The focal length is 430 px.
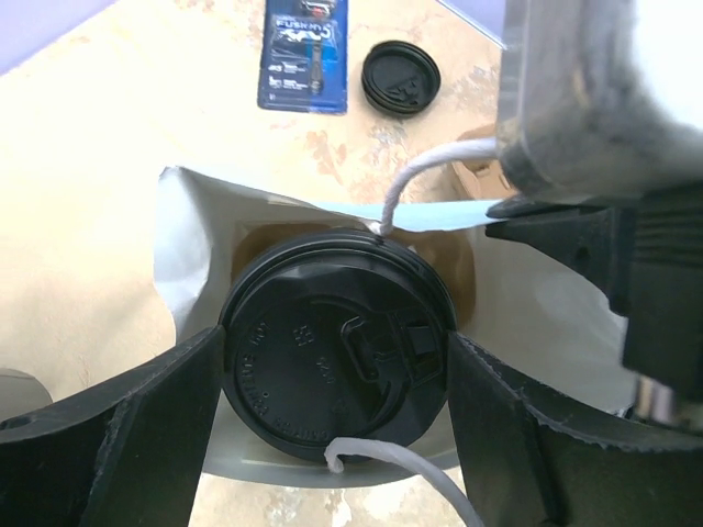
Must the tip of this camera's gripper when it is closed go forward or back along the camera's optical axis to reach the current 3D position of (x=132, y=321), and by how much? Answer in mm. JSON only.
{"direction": "forward", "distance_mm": 252}

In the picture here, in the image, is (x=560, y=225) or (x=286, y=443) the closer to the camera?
(x=560, y=225)

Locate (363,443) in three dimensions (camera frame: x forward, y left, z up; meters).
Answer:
(0.153, -0.002, -0.063)

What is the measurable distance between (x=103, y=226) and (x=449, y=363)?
0.410 meters

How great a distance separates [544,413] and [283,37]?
1.804ft

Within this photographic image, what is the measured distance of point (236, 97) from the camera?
0.489 meters

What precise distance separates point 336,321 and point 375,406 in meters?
0.035

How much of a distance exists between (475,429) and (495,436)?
0.016 metres

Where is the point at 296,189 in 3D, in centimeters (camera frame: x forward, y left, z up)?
(46.4, 6.8, 8.4)

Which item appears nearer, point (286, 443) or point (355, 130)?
point (286, 443)

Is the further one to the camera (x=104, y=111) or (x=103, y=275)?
(x=104, y=111)

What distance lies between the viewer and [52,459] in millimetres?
60

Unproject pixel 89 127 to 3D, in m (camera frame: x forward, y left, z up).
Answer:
(0.453, 0.288, 0.149)

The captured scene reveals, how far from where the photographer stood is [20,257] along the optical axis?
404 mm

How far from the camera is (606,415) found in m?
0.076

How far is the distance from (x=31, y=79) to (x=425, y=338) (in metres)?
0.545

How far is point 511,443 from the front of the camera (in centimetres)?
8.5

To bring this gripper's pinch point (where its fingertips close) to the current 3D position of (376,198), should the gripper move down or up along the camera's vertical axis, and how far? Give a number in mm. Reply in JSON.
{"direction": "up", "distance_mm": 100}

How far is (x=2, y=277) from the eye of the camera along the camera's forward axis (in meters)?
0.396

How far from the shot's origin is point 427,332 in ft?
0.471

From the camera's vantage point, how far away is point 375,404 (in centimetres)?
15.2

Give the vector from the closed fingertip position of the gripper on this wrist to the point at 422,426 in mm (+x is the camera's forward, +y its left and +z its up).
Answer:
(3, -31, -32)

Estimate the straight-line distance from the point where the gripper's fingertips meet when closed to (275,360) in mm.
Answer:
22

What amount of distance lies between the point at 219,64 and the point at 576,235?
1.622ft

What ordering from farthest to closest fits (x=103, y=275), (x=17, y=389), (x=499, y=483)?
1. (x=103, y=275)
2. (x=17, y=389)
3. (x=499, y=483)

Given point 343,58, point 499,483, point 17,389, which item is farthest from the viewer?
point 343,58

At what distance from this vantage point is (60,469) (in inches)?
2.45
